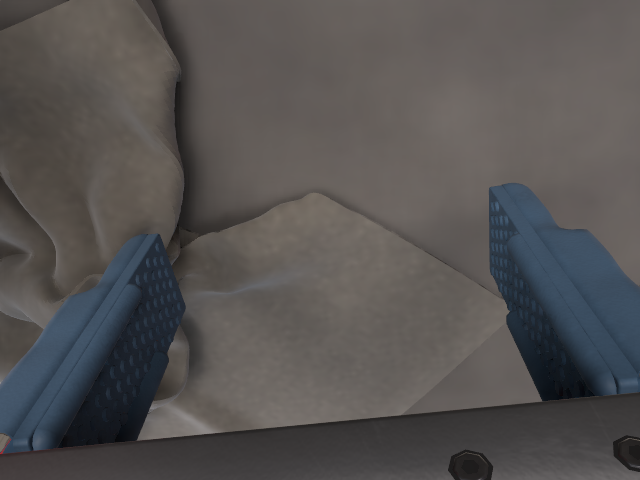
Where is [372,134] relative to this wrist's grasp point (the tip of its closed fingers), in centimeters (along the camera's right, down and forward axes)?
(1.6, -3.8, 1.7)

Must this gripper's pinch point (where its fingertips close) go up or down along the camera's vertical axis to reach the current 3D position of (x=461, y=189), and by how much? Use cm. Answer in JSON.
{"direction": "up", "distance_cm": 2.1}

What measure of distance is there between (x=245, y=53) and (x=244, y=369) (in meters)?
0.130

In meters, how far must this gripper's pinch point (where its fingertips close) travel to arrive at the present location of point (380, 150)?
0.043

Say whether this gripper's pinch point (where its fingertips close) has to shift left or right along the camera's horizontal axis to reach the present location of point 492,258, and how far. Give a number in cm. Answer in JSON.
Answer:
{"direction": "right", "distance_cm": 4.7}

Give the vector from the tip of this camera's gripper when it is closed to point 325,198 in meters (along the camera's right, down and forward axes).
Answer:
(0.000, -0.018, 0.026)

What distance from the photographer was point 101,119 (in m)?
0.167

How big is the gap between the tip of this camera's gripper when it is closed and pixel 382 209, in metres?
0.040

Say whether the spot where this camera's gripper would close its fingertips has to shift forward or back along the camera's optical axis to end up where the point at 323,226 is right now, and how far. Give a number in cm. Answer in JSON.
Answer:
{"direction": "forward", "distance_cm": 2.9}

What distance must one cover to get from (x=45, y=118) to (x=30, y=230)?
0.039 metres

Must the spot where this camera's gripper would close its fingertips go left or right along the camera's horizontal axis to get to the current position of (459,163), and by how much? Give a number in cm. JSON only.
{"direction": "right", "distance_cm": 4.6}

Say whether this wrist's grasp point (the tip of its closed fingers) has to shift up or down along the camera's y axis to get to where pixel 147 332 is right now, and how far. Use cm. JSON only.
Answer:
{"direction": "down", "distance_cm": 2.1}

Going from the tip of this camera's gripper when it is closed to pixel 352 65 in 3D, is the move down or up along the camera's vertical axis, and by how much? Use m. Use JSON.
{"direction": "up", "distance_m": 0.058}

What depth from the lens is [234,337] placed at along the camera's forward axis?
213 millimetres

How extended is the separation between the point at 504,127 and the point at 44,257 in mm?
164

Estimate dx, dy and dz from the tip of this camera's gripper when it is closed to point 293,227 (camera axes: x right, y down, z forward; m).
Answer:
(-0.011, -0.008, 0.027)

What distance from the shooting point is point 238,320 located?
20.9 centimetres

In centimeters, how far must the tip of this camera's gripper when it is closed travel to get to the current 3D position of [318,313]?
5.9

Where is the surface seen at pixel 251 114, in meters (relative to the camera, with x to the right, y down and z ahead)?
(-0.023, -0.041, 0.169)

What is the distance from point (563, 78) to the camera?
0.527 ft
